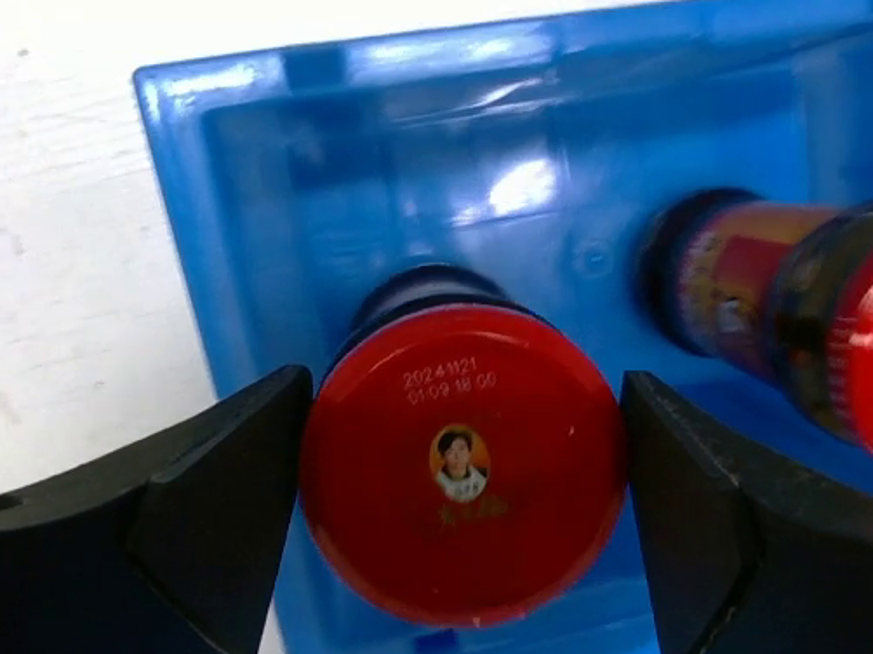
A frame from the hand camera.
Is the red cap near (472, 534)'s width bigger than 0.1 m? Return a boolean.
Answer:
False
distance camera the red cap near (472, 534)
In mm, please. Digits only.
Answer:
130
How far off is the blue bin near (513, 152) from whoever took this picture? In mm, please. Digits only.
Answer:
258
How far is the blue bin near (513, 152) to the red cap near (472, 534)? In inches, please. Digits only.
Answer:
6.5
